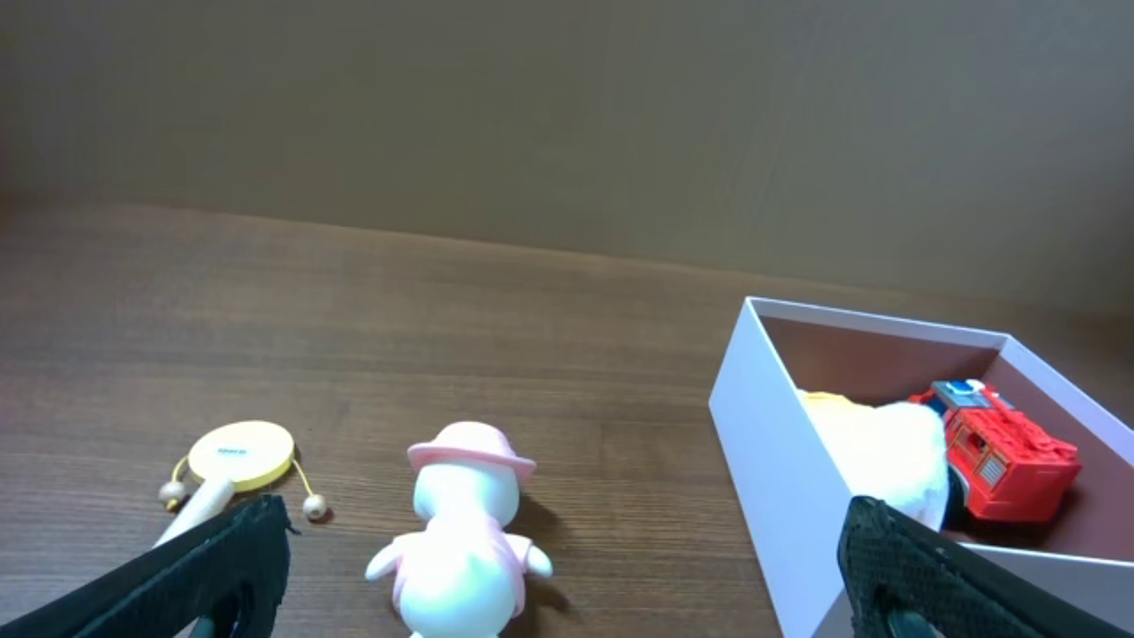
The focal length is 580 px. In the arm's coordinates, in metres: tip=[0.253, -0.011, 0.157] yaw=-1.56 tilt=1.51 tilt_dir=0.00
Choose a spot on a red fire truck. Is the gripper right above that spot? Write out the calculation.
Red fire truck: at (1014, 466)
Spot straight below the gripper: below the image
Offset right in the image ≈ 0.261 m
Offset up in the image ≈ 0.164 m
Image right, in the arm's axes = (cos(yaw), sin(yaw)) = (cos(-1.56), sin(-1.56)) = (0.011, -1.000)
Image up, in the arm's axes = (-sin(yaw), cos(yaw)) = (1.000, 0.011)
Move = offset right × image right + offset up × image up = 0.261 × (0.011, -1.000) + 0.164 × (1.000, 0.011) = (0.167, -0.259) m
New position = tip + move = (0.253, -0.011) + (0.167, -0.259) = (0.420, -0.270) m
Distance to move = √(0.167² + (-0.259)²) = 0.308 m
Lined up (within 0.02 m)? 0.308 ≥ 0.02, so no
